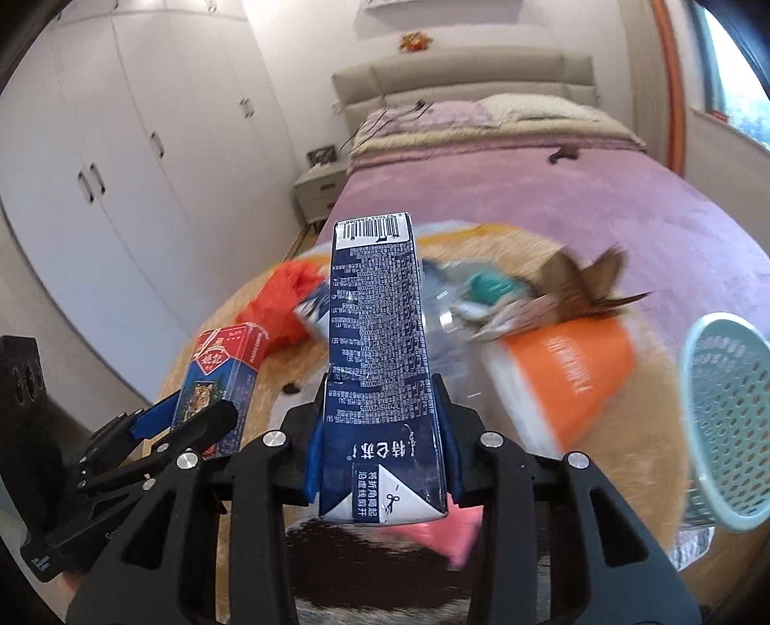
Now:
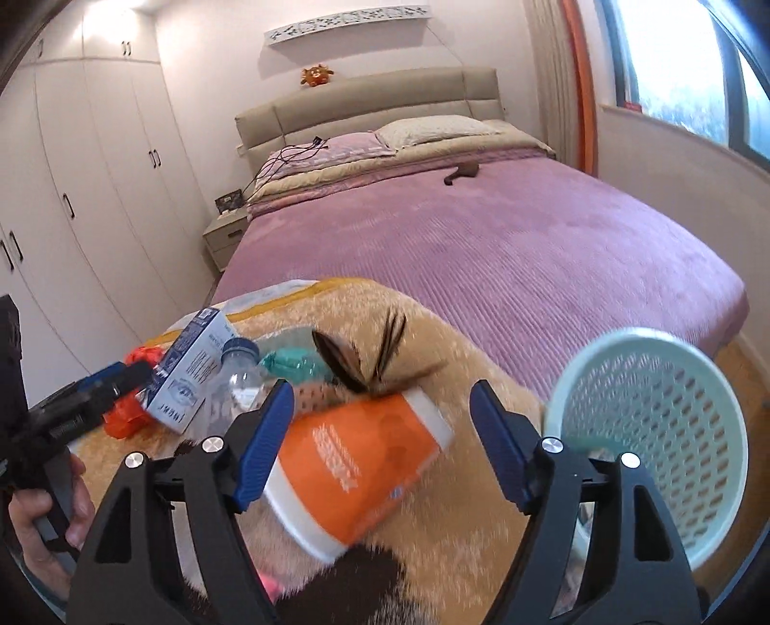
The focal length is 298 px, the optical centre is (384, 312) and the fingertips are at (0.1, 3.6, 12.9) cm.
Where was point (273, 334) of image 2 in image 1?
[450, 264]
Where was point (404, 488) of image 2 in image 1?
[610, 398]
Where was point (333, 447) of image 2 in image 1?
[574, 353]
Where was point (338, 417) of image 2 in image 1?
[573, 328]
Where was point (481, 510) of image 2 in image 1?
[651, 428]
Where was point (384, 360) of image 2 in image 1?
[612, 283]
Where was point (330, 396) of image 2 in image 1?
[560, 311]
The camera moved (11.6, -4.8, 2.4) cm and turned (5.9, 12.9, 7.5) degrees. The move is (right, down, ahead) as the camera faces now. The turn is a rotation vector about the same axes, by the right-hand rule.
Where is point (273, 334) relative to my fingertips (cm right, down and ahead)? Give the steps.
Match in image 1: (450, 264)
Lens distortion: too large to triangulate
Depth by eye: about 31.0 cm
Right of the camera: about -12.2 cm
Down from the camera: about 2.4 cm
Offset = (right, down, depth) - fingertips = (-12.2, 2.4, 31.0) - (0.1, 3.6, 12.9) = (-12.3, -1.2, 18.1) cm
If I closed now, would that point be between the fingertips? no
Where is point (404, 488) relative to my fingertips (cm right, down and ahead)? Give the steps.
Match in image 1: (610, 398)
Lens distortion: too large to triangulate
Depth by eye: about 15.8 cm
Right of the camera: about 1.2 cm
Down from the camera: about 10.7 cm
Offset = (right, down, depth) - fingertips = (1.2, 10.7, 15.8) - (0.1, 3.6, 12.9) = (1.1, 7.1, 2.9) cm
If I closed now, would that point be between the fingertips? no
